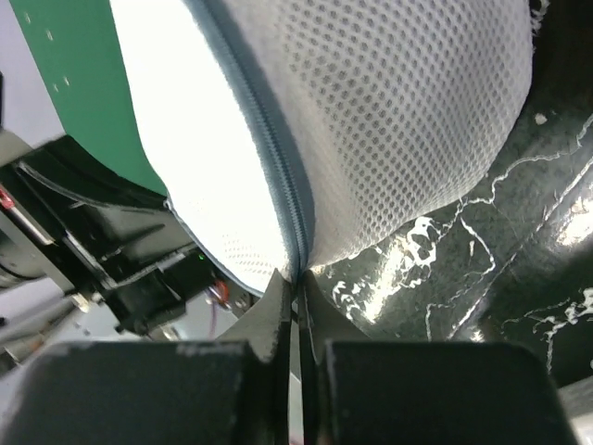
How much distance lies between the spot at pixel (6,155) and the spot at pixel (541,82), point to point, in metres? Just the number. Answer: 0.297
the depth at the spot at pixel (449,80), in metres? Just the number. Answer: 0.132
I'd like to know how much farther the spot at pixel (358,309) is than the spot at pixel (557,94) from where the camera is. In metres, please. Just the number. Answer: 0.187
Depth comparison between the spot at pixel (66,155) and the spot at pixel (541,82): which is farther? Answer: spot at pixel (66,155)
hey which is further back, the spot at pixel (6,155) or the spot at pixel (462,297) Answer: spot at pixel (462,297)
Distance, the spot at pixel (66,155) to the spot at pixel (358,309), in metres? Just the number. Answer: 0.272
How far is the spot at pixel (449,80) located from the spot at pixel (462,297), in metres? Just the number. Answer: 0.175
